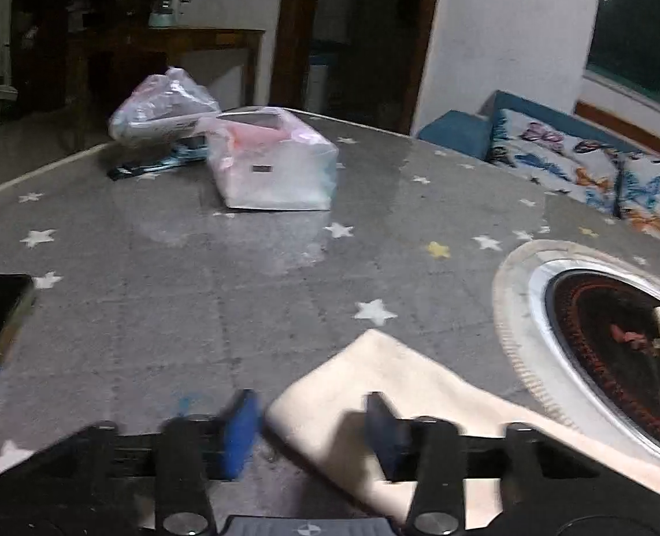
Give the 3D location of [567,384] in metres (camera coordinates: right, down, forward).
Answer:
(0.140, 0.066, 0.218)

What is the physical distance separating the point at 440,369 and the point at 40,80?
4272 millimetres

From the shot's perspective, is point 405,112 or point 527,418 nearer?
point 527,418

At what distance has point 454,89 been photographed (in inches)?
77.67

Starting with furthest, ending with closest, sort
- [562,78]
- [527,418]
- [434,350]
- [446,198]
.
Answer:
[562,78], [446,198], [434,350], [527,418]

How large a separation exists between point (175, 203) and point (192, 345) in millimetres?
166

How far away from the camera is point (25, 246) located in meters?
0.243

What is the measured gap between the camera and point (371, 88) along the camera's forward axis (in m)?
3.445

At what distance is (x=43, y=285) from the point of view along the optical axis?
214mm

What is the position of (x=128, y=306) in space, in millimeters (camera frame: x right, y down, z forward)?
(-108, 20, 213)

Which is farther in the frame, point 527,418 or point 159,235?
point 159,235

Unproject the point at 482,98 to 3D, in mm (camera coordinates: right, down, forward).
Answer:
(764, -852, 1934)

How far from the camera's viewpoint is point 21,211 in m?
0.286

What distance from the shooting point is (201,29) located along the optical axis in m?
1.785

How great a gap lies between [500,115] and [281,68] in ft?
4.153

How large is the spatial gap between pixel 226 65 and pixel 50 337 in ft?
8.425

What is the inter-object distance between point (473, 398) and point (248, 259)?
0.524ft

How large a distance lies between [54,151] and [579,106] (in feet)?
10.488

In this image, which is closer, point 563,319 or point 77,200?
point 563,319

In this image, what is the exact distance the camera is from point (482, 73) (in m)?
1.882

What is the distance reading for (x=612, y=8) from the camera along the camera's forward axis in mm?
1893

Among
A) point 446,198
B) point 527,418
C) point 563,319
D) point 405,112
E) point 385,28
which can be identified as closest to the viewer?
point 527,418

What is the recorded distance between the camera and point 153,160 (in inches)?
15.44
